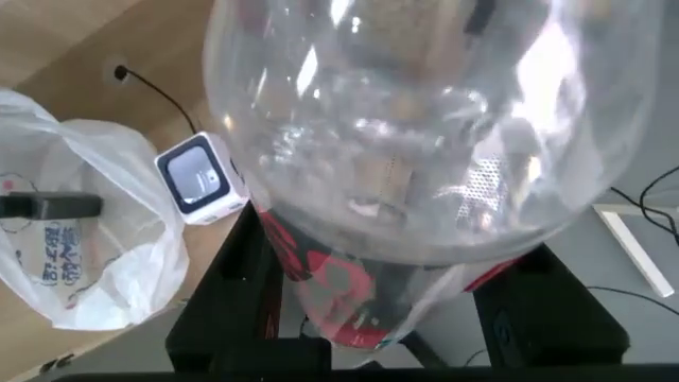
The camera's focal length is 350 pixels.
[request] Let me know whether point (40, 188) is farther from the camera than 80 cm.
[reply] Nope.
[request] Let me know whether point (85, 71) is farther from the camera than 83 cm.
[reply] Nope.
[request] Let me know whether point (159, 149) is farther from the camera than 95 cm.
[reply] Nope.
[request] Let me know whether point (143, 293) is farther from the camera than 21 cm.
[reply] Yep.
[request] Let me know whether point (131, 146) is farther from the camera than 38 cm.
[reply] Yep.
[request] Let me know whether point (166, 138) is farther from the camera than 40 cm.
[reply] Yep.
